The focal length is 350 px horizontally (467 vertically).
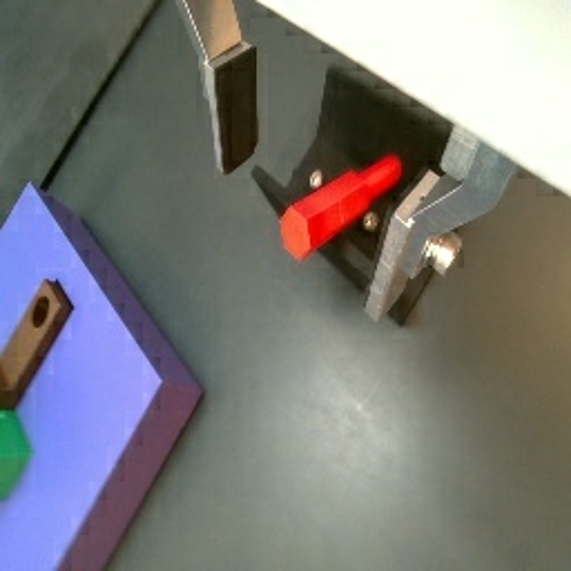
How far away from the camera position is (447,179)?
10.0 centimetres

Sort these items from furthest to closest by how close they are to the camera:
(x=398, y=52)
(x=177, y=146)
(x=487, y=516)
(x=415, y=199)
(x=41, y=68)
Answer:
(x=41, y=68)
(x=177, y=146)
(x=487, y=516)
(x=415, y=199)
(x=398, y=52)

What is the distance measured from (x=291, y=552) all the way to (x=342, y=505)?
0.135ft

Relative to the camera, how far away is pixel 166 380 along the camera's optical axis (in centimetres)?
23.0

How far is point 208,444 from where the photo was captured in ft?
0.860

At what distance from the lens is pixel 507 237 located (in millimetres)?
220

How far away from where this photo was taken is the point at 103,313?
0.257 metres

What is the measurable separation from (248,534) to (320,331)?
0.377ft

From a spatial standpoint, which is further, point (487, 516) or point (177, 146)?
point (177, 146)

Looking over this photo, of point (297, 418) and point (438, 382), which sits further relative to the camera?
point (297, 418)

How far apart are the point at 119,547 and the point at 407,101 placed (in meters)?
0.342

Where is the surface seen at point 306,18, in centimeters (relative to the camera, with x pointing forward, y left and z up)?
(8.2, -0.7, 4.8)

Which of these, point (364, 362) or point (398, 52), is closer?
point (398, 52)

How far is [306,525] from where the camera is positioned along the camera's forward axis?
0.224 metres

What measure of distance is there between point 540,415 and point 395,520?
0.305 feet

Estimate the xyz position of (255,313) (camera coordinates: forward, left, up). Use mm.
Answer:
(273, 18, -15)

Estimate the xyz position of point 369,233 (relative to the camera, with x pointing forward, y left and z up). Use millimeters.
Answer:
(247, -64, 29)

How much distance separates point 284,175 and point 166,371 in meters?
0.150

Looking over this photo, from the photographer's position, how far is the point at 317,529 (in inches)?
8.72

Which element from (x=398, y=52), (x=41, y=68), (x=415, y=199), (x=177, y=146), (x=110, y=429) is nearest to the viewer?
(x=398, y=52)

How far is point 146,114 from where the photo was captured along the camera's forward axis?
1.234ft

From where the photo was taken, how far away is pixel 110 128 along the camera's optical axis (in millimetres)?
394

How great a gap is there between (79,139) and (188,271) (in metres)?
0.225
